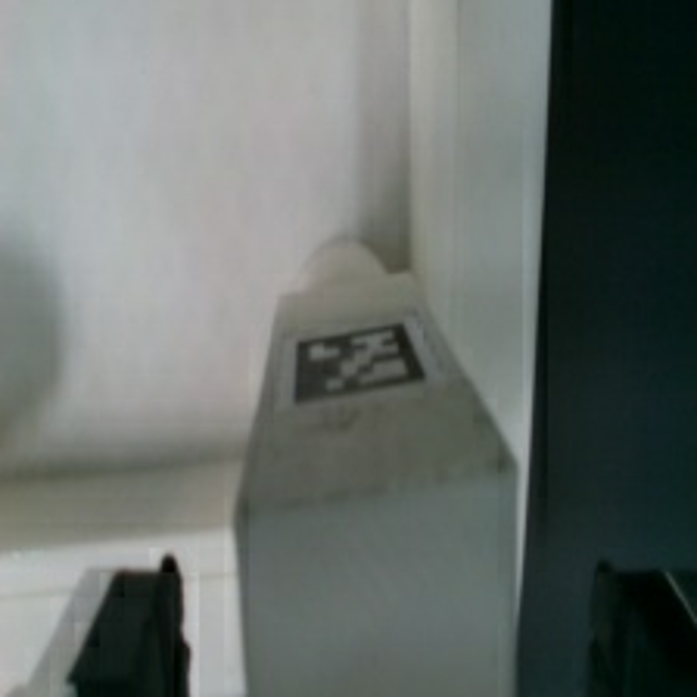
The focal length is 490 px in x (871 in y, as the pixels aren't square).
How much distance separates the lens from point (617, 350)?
0.154 meters

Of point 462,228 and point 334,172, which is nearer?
point 462,228

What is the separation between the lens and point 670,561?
168 mm

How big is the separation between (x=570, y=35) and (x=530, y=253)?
0.148 feet

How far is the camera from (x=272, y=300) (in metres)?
0.143

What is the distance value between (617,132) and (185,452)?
0.138m

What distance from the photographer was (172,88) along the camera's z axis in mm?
132

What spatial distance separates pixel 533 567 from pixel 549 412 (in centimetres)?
3.1

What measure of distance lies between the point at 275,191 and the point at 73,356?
0.210 ft

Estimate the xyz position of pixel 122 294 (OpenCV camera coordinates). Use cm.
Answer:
(-6.5, -0.8, 14.0)

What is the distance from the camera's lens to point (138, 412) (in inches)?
5.71

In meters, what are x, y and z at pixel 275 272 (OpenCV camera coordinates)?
(-0.023, -0.012, 0.142)

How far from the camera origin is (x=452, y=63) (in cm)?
11.1

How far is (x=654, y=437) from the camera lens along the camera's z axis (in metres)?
0.160

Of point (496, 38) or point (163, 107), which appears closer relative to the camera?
point (496, 38)

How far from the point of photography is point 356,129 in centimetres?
13.7

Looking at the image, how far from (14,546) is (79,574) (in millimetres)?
17

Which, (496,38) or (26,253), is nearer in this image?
(496,38)

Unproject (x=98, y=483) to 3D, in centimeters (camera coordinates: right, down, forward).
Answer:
(-7.4, 2.3, 14.3)

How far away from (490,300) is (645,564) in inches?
3.73

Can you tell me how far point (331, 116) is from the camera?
136 mm
